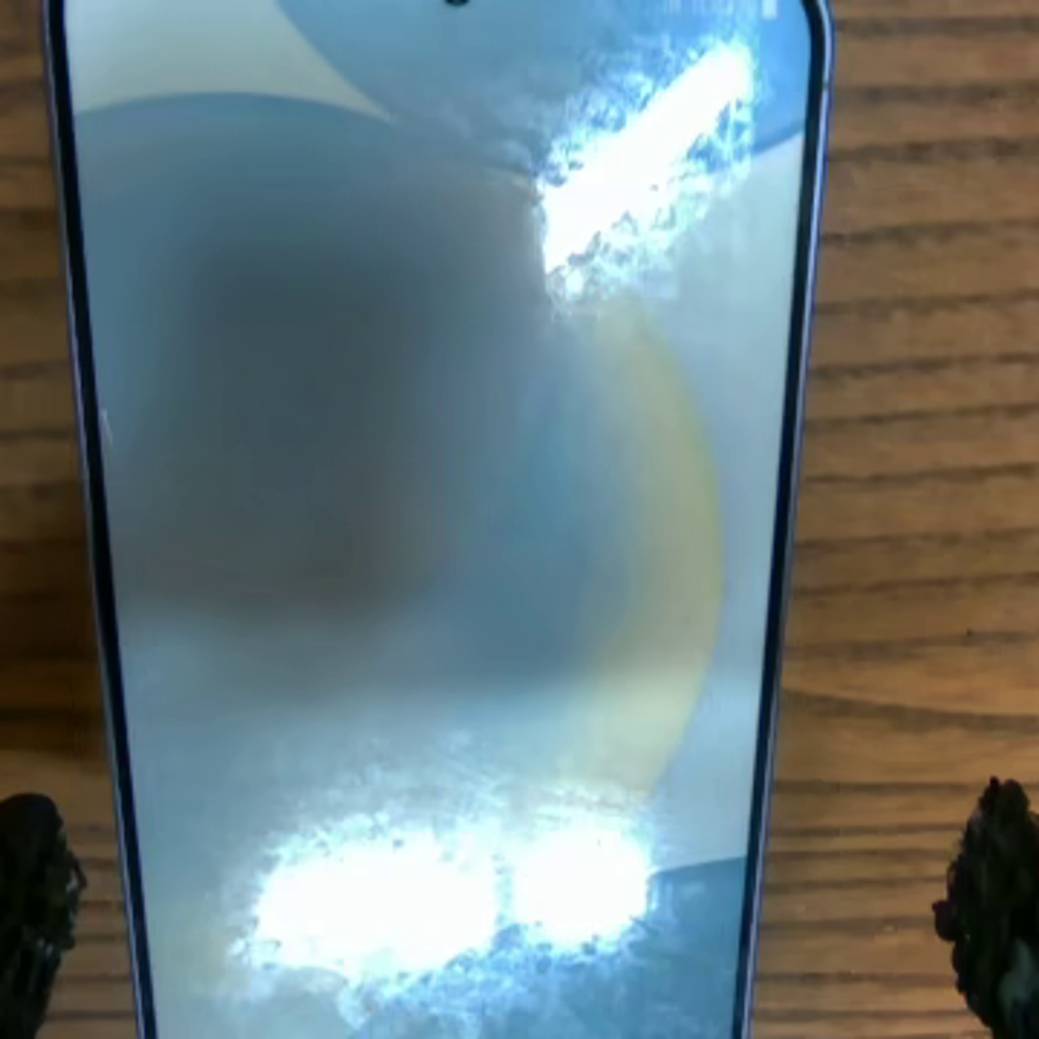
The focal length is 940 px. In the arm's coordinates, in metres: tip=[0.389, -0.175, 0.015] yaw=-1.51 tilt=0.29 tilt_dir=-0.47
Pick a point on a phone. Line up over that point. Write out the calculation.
Phone: at (443, 212)
Going straight down, the gripper lands at: (502, 783)
Error right in the picture ≈ -0.006 m
Error up in the picture ≈ 0.063 m
Picture right, in the arm's axes = (cos(yaw), sin(yaw)) = (cos(-1.51), sin(-1.51)) = (0.061, -0.998)
Picture up, in the arm's axes = (-sin(yaw), cos(yaw)) = (0.998, 0.061)
Move = error right · picture right + error up · picture up = -0.006 · (0.061, -0.998) + 0.063 · (0.998, 0.061) = (0.063, 0.010) m
Goal = tip + move = (0.389, -0.175) + (0.063, 0.010) = (0.452, -0.165) m
Distance to move = √(0.063² + 0.010²) = 0.064 m
Lined up to begin with (within 0.02 m)? 0.064 ≥ 0.02, so no
